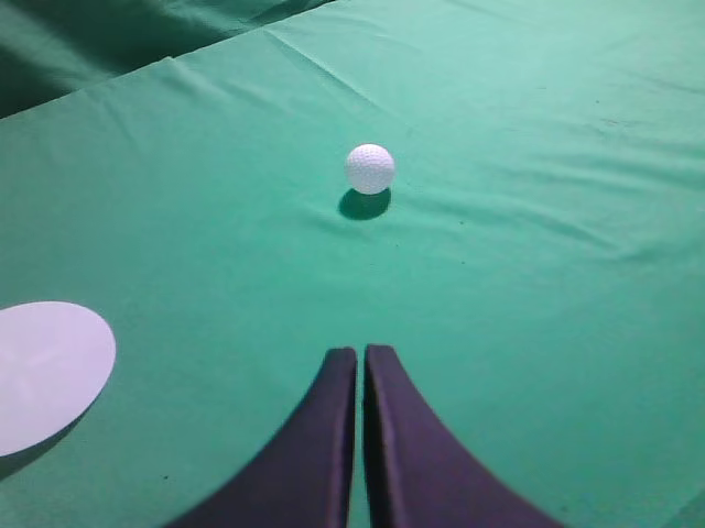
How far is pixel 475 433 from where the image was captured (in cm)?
28.5

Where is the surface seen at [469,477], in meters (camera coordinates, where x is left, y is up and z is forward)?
(-0.015, -0.030, 0.071)

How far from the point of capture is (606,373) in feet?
0.987

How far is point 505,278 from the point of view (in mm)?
358

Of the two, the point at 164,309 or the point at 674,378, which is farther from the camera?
the point at 164,309

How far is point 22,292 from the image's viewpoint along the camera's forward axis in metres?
0.405

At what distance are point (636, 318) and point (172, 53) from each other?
626 mm

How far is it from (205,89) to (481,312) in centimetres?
42.3

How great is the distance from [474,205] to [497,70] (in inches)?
8.47

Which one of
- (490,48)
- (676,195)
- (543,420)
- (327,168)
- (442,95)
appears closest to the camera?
(543,420)

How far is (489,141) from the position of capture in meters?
0.472

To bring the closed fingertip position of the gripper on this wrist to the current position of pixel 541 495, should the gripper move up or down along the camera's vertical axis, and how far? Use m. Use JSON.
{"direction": "down", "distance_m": 0.087}

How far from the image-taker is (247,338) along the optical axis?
1.144 feet

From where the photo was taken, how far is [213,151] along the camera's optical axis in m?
0.515

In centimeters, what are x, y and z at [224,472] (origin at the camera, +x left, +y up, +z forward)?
(6.7, -11.9, 28.6)

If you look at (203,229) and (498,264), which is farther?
(203,229)

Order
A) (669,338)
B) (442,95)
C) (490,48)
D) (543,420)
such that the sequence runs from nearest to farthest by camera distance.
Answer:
(543,420) < (669,338) < (442,95) < (490,48)

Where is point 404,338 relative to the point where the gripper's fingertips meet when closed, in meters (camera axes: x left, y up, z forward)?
(-0.030, -0.025, 0.213)

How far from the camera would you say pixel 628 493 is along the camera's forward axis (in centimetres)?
25.5

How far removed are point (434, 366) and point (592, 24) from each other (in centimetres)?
48.5

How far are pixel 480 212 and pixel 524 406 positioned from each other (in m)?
0.160

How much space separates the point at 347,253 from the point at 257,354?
3.94 inches

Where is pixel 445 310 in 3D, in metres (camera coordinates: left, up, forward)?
(-0.059, -0.041, 0.345)

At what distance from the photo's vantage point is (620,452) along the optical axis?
10.61 inches

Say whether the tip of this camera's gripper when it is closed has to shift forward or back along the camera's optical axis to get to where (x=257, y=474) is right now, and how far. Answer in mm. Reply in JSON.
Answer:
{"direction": "back", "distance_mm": 49}

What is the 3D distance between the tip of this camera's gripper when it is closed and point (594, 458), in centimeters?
20.2

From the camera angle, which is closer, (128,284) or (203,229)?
(128,284)
